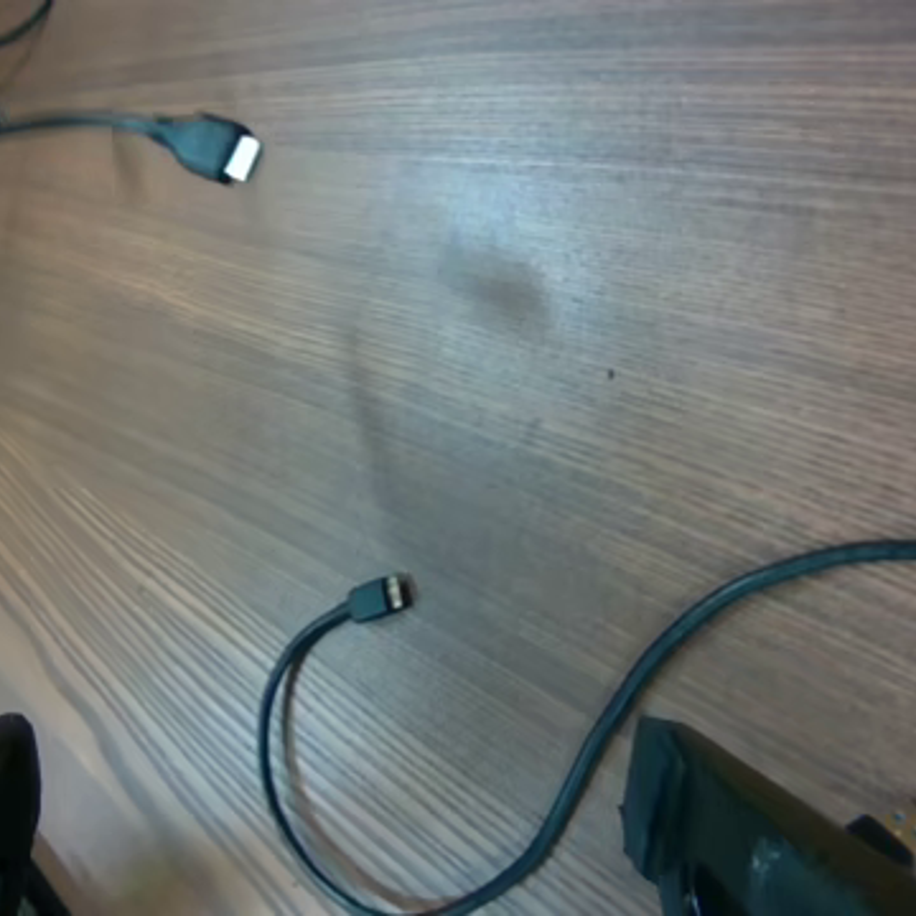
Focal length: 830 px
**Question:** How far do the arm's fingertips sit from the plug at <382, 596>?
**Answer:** 0.249 metres

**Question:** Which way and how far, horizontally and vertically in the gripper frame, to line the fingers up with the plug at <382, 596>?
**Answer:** 0.013 metres to the right and 0.124 metres down

